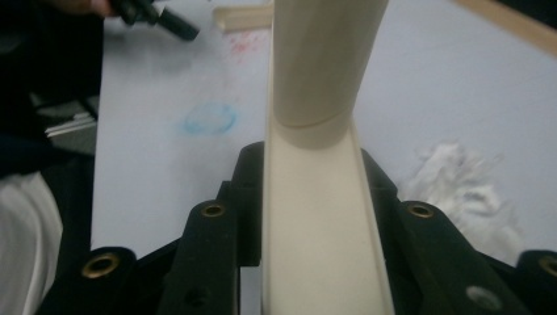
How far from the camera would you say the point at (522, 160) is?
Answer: 234 millimeters, roughly.
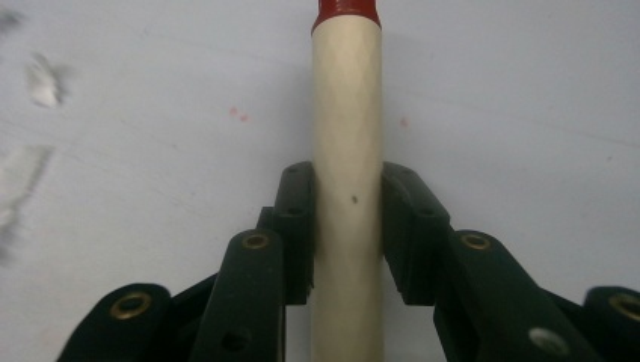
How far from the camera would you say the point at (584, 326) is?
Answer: 60 millimeters, roughly.
